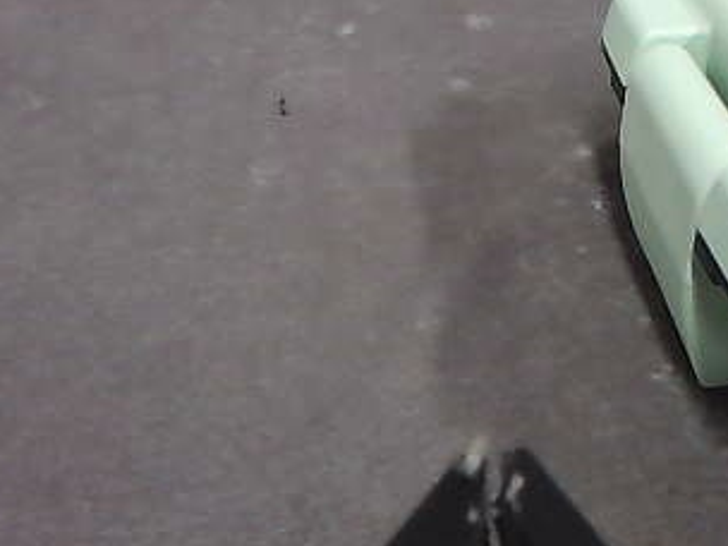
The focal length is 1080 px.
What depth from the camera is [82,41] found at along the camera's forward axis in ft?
1.722

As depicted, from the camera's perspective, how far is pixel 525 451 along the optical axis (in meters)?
0.285

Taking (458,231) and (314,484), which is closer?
(314,484)

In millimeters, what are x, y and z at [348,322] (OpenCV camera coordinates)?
(-5, 15, 335)

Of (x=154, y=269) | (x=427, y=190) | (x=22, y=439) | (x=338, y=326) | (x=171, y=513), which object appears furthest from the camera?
(x=427, y=190)

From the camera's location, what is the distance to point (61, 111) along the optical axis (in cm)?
46.5

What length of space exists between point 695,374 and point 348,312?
10.8 cm

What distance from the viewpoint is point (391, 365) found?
0.318 meters

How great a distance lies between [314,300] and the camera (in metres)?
0.346

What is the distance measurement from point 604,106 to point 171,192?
177 mm

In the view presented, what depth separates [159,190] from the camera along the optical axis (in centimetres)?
40.6

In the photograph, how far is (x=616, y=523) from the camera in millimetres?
263

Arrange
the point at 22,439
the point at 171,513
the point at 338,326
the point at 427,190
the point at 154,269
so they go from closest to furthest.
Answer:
the point at 171,513 → the point at 22,439 → the point at 338,326 → the point at 154,269 → the point at 427,190

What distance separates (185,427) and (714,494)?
140mm

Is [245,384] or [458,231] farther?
[458,231]

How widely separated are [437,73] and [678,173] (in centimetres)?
22.0

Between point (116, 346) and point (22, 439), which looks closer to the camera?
point (22, 439)

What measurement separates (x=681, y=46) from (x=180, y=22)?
296 millimetres

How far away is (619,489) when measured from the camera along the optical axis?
27.2cm

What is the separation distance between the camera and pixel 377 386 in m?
0.311

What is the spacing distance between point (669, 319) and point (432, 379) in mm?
76

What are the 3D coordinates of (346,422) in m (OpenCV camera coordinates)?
(-0.005, 0.041, 0.300)

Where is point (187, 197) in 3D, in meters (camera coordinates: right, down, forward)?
(-0.063, -0.027, 0.402)
